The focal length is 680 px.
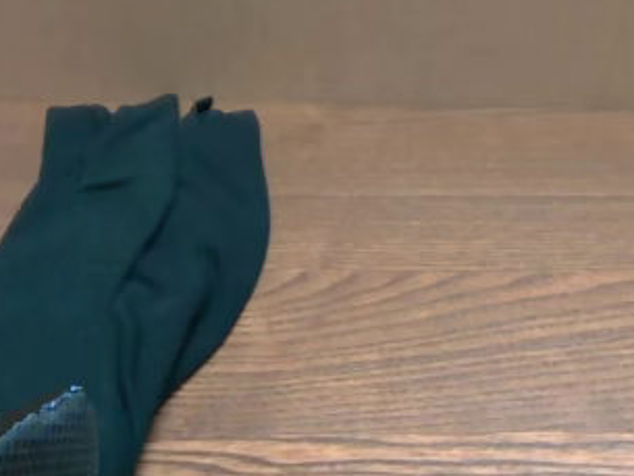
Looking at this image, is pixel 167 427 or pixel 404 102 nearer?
pixel 167 427

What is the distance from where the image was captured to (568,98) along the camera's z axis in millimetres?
591

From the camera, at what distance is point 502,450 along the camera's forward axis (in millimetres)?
295

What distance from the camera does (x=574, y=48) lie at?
0.56m

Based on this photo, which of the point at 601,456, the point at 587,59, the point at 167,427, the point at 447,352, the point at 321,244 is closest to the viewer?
the point at 601,456

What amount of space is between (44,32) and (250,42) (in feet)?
0.57

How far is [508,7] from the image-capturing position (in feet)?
1.78

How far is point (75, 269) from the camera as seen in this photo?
0.39 meters

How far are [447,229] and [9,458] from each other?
0.38m

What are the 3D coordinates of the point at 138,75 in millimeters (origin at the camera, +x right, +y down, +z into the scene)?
(-155, -145, 620)

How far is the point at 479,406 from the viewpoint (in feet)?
1.04

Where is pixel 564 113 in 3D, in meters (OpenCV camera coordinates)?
(0.226, -0.113, 0.585)

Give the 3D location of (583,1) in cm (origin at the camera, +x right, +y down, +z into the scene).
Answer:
(22.5, -20.0, 53.2)

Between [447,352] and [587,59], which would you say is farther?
[587,59]

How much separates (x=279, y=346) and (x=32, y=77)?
40.9 centimetres

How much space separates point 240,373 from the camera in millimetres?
346

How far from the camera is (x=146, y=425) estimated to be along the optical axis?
1.013 feet

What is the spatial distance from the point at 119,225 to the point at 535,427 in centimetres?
26.9

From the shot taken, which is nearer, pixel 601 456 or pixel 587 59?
pixel 601 456

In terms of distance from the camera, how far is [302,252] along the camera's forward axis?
0.43 metres

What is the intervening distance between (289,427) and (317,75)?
36.7 centimetres

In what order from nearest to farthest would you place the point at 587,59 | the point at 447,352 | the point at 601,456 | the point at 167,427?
the point at 601,456 → the point at 167,427 → the point at 447,352 → the point at 587,59

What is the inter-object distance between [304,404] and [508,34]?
0.38 meters
